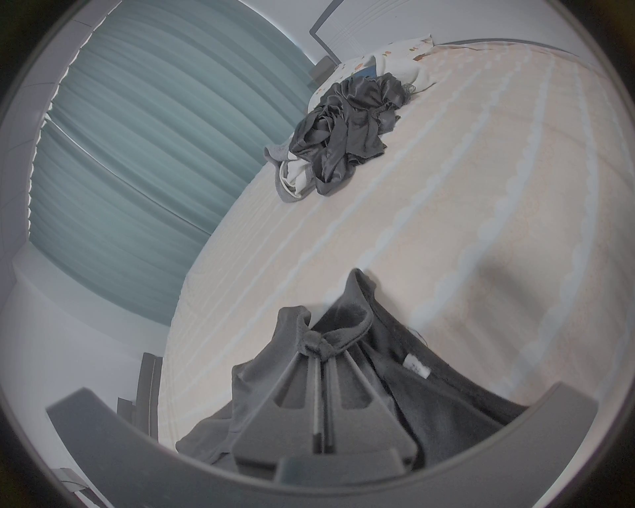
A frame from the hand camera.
the spot at pixel [202, 331] depth (from camera): 399 millimeters.
nearer the camera, the spot at pixel [244, 180] or the spot at pixel [311, 163]: The spot at pixel [311, 163].
nearest to cam (the spot at pixel [342, 222]|the spot at pixel [210, 131]): The spot at pixel [342, 222].
depth order the spot at pixel [180, 179] vs the spot at pixel [369, 162] - farther: The spot at pixel [180, 179].
